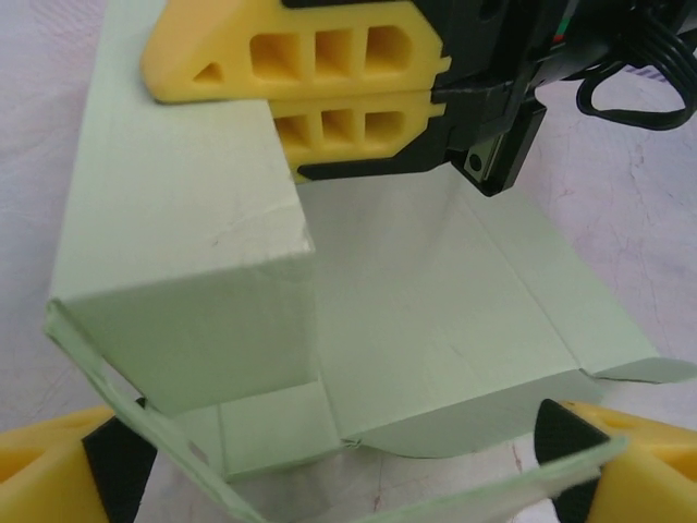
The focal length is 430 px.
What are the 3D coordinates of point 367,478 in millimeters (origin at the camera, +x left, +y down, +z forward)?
(-8, 72, 142)

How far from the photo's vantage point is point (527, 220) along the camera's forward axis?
0.794 ft

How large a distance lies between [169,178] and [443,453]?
13.1cm

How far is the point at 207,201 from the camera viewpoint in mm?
70

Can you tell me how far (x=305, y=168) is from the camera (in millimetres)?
108

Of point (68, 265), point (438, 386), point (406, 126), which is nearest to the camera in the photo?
point (68, 265)

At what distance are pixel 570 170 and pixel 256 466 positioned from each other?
0.271 meters

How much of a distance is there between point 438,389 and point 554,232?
0.416 ft

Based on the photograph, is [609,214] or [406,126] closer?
[406,126]

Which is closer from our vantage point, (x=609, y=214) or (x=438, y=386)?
(x=438, y=386)

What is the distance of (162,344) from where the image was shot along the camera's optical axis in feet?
0.228

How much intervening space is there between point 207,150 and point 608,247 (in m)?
0.238

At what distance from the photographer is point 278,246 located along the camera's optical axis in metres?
0.063

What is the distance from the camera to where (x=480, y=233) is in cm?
22.9

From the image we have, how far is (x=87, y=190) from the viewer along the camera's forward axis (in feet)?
0.234

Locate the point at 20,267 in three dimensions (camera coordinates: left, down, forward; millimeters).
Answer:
(137, 2, 179)

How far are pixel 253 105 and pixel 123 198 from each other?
3.3 centimetres

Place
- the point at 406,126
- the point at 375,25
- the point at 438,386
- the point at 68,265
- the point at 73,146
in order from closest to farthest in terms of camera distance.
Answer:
the point at 68,265
the point at 375,25
the point at 406,126
the point at 438,386
the point at 73,146

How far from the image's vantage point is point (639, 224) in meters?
0.258

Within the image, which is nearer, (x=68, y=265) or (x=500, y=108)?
(x=68, y=265)

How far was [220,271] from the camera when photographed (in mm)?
61

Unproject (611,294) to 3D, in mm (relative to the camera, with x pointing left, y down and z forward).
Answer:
(-136, 16, 214)
